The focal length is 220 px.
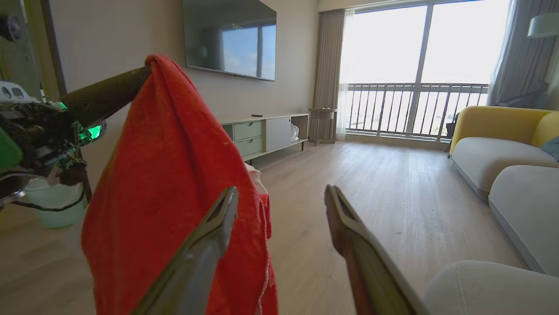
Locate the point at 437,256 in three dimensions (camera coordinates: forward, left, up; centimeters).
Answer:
(90.5, -67.8, -42.8)

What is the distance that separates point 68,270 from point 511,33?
13.126ft

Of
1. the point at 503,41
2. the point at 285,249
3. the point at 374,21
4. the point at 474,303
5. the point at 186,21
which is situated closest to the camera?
the point at 474,303

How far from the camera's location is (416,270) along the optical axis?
2.743 ft

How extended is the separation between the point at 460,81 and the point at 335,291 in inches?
121.20

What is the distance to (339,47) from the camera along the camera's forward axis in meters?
2.989

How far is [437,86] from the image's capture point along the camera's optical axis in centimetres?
273.1

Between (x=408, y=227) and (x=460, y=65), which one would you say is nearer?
(x=408, y=227)

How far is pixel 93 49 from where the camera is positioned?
43.65 inches

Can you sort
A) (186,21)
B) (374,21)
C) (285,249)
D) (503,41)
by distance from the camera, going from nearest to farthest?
(285,249)
(186,21)
(503,41)
(374,21)

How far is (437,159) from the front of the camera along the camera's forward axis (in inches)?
91.44

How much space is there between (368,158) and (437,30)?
6.139ft

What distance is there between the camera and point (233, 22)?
1.818m

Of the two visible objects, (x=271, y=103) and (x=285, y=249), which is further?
(x=271, y=103)

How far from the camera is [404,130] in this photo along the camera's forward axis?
3.035 metres

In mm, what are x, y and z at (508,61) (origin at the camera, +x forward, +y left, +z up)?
(2223, -2500, 1037)

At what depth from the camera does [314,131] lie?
3.208 meters

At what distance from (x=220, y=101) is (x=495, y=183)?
1984mm

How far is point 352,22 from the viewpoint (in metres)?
2.982

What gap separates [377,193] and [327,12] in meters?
2.721

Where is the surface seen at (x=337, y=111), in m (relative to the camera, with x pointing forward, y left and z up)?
(3.142, -0.843, 0.644)

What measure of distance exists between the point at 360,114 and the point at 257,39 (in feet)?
6.346

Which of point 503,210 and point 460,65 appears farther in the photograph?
point 460,65
